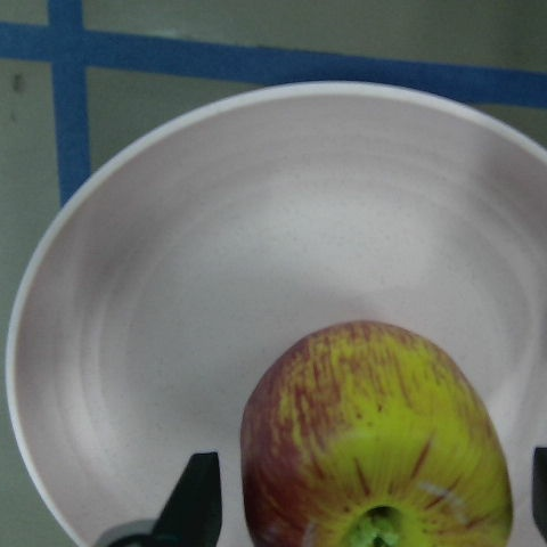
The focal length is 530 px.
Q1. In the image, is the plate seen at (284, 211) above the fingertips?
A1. Yes.

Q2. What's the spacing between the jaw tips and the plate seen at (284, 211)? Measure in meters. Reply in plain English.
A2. From the fingertips, the distance to the plate seen at (284, 211) comes to 0.082 metres.

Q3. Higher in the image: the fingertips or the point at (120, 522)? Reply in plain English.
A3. In the image, the fingertips appear higher than the point at (120, 522).

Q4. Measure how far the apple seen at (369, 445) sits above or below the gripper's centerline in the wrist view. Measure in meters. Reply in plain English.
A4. The tool-frame vertical offset from the gripper line to the apple seen at (369, 445) comes out to 0.025 metres up.

